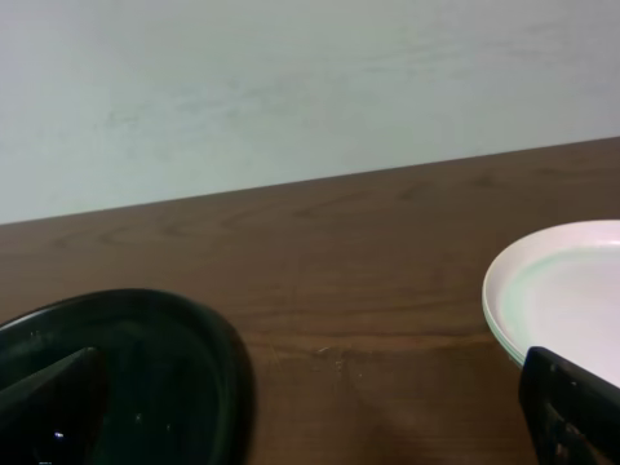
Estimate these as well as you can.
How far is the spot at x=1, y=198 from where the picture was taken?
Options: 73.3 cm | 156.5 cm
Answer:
73.3 cm
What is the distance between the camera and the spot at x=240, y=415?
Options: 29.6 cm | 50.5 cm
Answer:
29.6 cm
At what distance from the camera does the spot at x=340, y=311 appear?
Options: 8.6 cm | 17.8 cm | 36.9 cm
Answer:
36.9 cm
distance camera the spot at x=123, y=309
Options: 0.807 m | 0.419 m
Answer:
0.419 m
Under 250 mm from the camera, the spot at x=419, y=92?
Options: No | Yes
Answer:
No
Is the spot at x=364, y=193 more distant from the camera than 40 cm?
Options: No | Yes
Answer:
Yes
